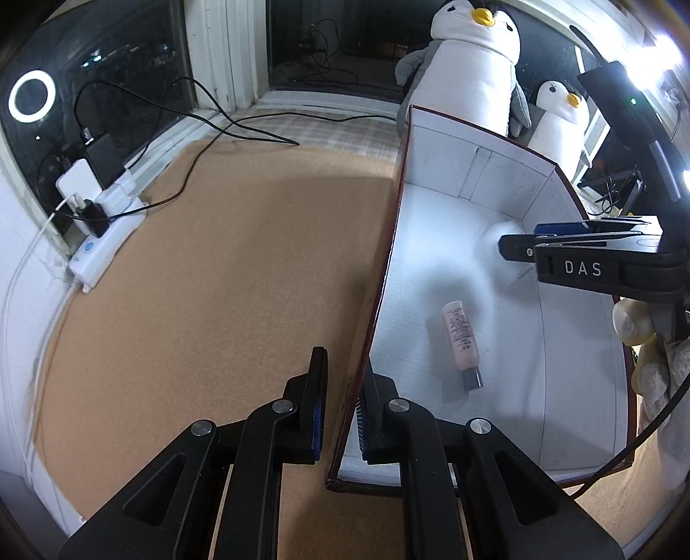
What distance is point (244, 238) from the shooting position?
0.244m

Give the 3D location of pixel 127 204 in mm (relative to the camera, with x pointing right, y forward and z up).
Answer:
(-251, 227, 98)

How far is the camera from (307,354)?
18.9 centimetres

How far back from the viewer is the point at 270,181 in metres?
0.292

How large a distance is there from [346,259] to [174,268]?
16.8 cm

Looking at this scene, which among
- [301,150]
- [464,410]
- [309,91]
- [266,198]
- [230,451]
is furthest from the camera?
[309,91]

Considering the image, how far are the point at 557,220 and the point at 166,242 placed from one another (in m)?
0.422

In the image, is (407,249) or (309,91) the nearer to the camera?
(407,249)

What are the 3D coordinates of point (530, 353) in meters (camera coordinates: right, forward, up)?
(0.176, 0.195, -0.062)

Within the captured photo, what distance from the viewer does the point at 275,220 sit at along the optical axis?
0.845ft

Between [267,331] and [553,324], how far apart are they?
26.2cm

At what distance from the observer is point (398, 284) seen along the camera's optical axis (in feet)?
0.737

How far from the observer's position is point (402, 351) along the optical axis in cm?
19.3

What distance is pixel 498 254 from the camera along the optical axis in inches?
10.03

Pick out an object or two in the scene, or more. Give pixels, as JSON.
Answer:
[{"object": "thin black cable", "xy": [647, 435]}]

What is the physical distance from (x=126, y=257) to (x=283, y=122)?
13.21 inches

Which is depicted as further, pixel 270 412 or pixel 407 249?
pixel 407 249

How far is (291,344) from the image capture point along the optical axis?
192 millimetres
